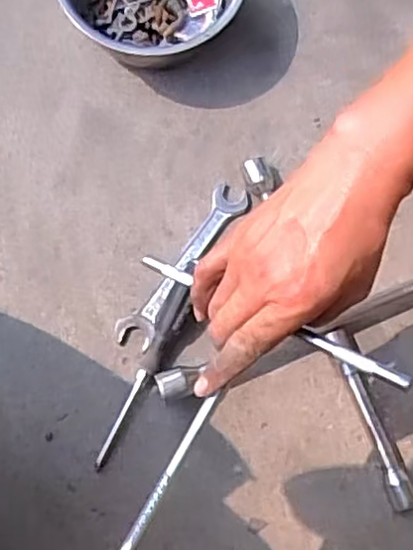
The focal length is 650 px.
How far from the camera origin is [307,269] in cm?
35.3

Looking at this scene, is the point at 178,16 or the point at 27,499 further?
the point at 178,16

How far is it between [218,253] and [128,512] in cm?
29.6

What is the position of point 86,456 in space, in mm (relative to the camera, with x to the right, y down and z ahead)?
(-109, 164, 581)

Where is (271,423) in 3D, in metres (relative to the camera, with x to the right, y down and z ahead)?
(0.059, 0.136, 0.596)

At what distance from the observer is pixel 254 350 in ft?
1.204

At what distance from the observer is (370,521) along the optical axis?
1.915ft

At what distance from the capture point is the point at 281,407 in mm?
599

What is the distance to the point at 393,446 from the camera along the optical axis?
0.586m

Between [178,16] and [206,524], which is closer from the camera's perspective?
[206,524]

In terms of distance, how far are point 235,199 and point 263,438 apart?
0.752 feet

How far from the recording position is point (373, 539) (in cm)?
58.1

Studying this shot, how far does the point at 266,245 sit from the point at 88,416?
11.79 inches

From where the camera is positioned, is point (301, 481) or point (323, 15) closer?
point (301, 481)

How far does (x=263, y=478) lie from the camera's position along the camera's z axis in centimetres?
58.8

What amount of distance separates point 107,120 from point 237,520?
40.2 centimetres

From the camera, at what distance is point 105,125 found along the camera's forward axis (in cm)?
64.8

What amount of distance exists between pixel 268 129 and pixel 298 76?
67 millimetres

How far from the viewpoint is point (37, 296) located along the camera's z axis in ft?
1.997

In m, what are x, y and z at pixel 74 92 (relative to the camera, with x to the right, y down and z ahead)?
(-0.135, -0.185, 0.651)

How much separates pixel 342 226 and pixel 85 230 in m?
0.334
